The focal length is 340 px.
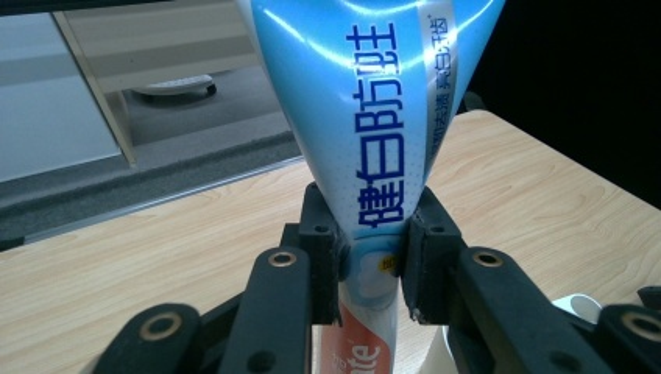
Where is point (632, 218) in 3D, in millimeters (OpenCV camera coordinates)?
(382, 40, 425)

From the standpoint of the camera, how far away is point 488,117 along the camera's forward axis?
0.61m

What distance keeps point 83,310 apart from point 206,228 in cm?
14.1

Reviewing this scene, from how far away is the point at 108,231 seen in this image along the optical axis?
403 millimetres

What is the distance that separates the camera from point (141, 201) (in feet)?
4.34

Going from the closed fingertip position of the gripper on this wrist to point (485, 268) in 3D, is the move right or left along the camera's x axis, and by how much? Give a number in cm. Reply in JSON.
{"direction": "right", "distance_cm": 2.2}

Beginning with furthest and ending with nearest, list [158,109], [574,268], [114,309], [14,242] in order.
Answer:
[158,109]
[14,242]
[574,268]
[114,309]

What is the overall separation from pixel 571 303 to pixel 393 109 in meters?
0.24

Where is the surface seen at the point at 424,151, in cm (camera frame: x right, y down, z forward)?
(2.2, -0.8, 7.9)

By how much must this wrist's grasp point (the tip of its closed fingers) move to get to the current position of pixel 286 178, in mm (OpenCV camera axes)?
(-73, -20, 365)

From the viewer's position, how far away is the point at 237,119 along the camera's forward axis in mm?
1788

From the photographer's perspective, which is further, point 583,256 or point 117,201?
point 117,201

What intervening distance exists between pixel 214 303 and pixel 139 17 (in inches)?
49.47

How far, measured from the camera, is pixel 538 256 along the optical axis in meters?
0.38

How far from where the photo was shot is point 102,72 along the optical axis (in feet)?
4.09

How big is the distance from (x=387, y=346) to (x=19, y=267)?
0.44 metres

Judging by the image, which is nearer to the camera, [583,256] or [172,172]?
[583,256]

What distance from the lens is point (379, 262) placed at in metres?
0.09

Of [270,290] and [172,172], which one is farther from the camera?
[172,172]

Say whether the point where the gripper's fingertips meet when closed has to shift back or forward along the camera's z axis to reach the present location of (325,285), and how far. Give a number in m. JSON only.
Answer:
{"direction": "back", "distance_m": 0.032}

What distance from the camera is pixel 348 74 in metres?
0.07

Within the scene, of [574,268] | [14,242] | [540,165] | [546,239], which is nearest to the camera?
[574,268]

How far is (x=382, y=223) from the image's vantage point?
8.5cm

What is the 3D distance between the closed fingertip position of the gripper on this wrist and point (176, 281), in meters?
0.31

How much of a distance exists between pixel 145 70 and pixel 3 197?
0.74 metres

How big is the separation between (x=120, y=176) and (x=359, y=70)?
1.62m

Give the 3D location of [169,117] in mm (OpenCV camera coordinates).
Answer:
(-857, -369, 1787)
